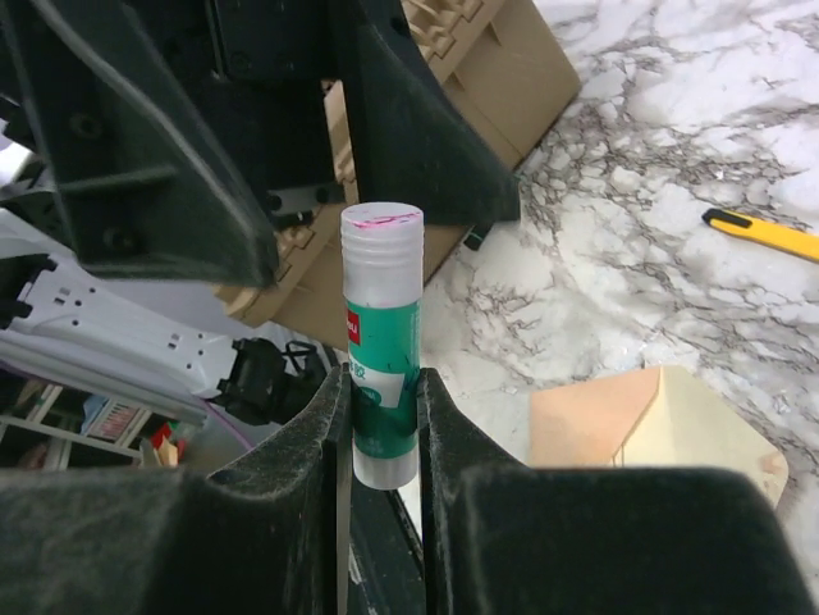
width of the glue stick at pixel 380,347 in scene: 18 millimetres
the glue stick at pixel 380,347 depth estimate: 122 millimetres
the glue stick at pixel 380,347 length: 78 millimetres
